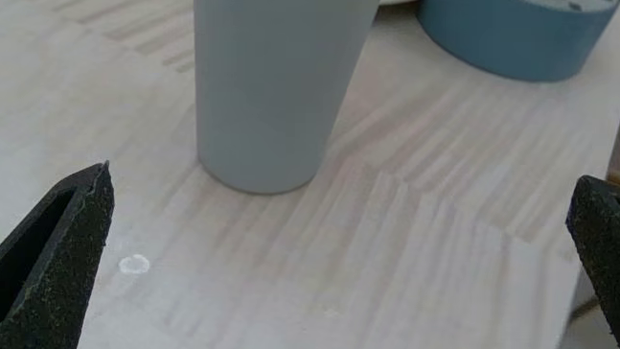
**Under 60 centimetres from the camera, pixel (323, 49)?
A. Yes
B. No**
A.

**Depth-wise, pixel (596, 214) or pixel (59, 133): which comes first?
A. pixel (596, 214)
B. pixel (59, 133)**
A.

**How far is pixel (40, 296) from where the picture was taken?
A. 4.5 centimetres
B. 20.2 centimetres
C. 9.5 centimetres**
C.

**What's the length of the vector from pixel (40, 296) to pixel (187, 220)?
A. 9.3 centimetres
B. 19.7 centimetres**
B.

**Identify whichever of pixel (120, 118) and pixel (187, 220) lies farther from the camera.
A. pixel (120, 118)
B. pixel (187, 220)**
A.

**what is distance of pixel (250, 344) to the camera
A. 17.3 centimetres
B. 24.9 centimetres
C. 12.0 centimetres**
B.

